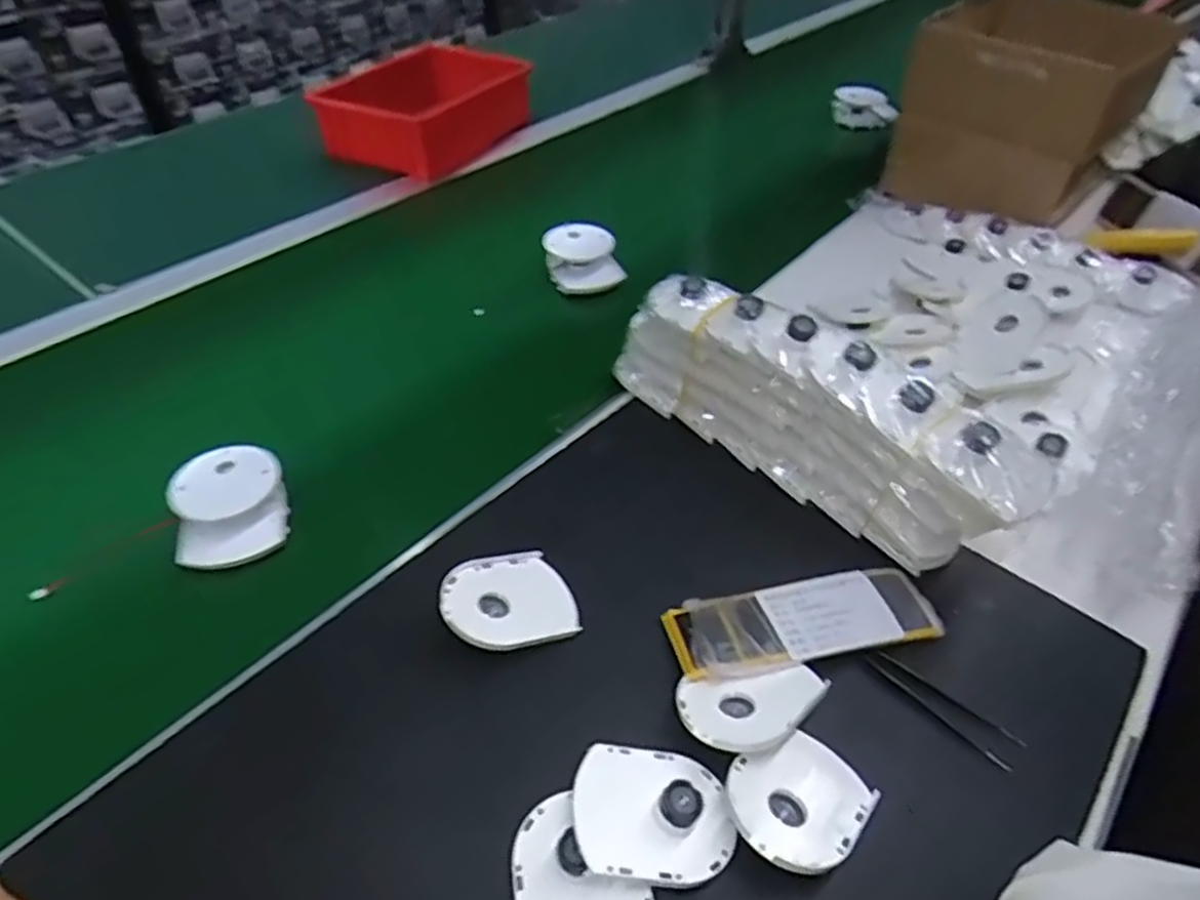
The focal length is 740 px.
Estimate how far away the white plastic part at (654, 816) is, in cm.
34.5
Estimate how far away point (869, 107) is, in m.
1.020
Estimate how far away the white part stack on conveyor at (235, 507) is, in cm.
47.9
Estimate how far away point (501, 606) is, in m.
0.422
